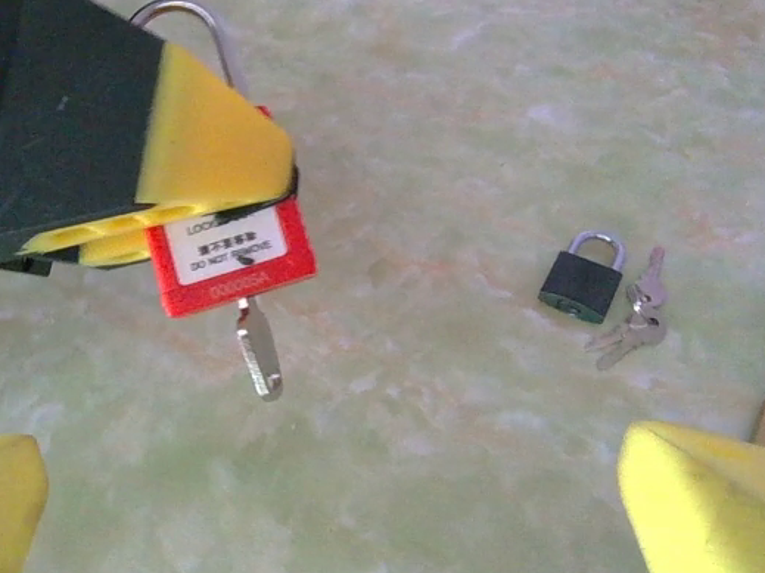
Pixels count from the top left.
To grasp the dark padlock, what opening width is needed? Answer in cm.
Around 3.1 cm, I'd say.
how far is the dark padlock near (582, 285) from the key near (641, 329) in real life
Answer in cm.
Somewhere around 3.3 cm.
